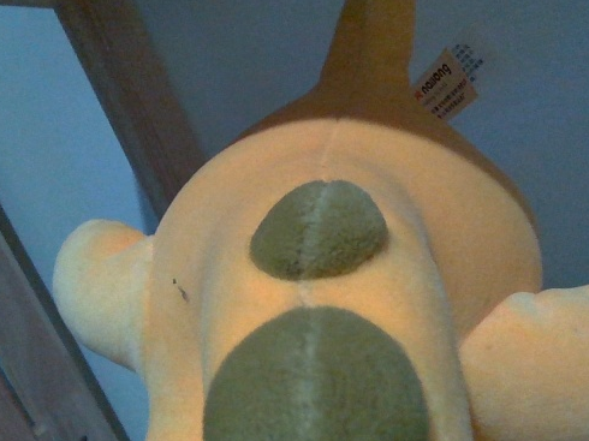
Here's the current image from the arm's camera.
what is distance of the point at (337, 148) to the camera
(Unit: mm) Roughly 121 millimetres
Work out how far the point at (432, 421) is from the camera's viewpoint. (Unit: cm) Roughly 6.2 centimetres
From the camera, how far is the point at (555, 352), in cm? Roughly 10.6 centimetres
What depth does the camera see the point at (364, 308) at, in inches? Roughly 2.6 inches
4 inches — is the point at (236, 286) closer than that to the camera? Yes
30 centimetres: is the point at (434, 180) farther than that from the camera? No
